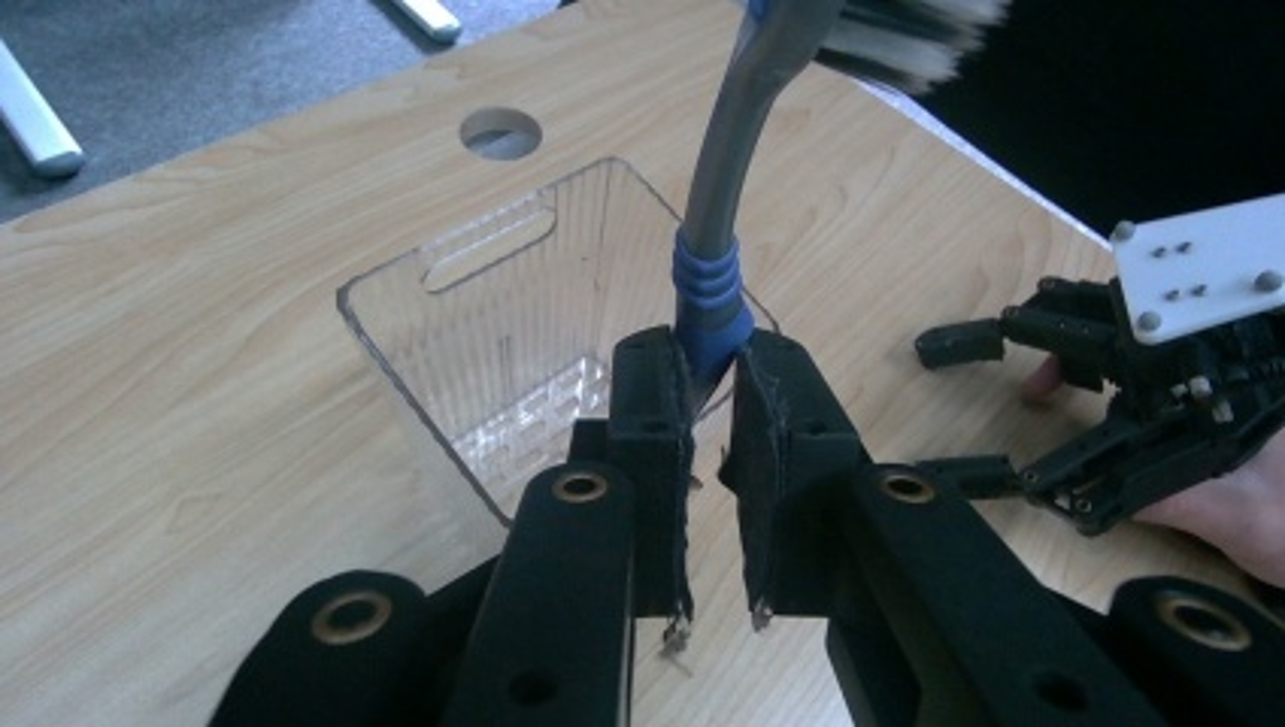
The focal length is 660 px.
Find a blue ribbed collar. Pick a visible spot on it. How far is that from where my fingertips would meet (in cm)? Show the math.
Where the fingertips would meet: pixel (698, 407), depth ≈ 11.4 cm
Blue ribbed collar: pixel (713, 286), depth ≈ 9.7 cm
Ahead = object depth - fingertip depth = 9.7 - 11.4 = -1.7 cm
Right of the fingertips ≈ 0.1 cm
Down from the fingertips ≈ -1.9 cm
Distance = √(ahead² + right² + down²) = √((-1.7)² + 0.1² + (-1.9)²) = 2.6 cm
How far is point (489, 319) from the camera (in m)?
0.250
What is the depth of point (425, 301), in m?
0.217
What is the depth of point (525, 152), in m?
0.412
